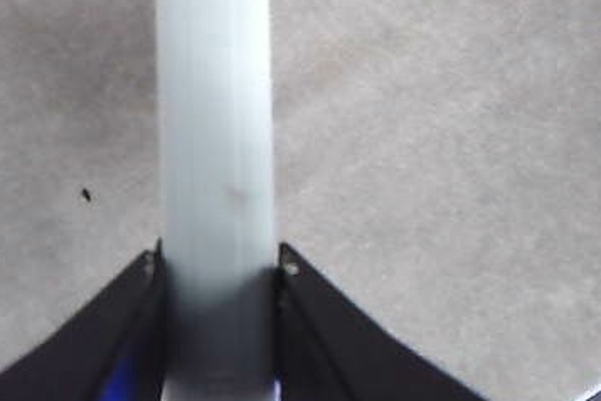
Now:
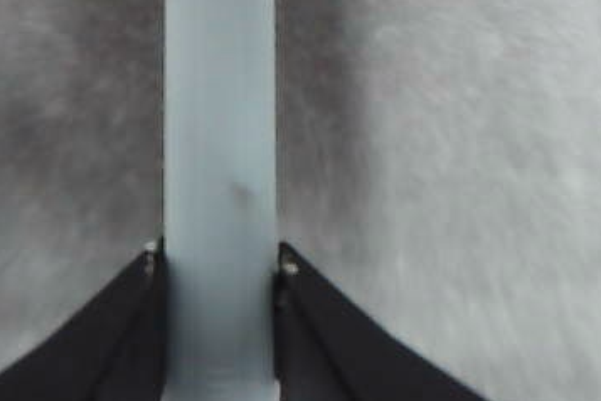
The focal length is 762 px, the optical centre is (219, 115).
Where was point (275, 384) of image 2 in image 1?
moved
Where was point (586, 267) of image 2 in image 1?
out of view
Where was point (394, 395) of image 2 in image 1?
on the gripper
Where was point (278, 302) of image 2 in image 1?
on the gripper
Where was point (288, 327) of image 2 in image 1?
on the gripper
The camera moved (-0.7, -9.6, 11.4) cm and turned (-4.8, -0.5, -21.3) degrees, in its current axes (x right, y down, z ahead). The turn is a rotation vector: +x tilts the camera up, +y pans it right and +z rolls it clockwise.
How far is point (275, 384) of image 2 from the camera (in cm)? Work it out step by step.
In image 1: it moved, so can't triangulate
Estimated depth ≈ 11.9 cm
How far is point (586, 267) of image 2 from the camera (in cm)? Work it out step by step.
In image 1: out of view, so can't triangulate
Estimated depth ≈ 19.9 cm
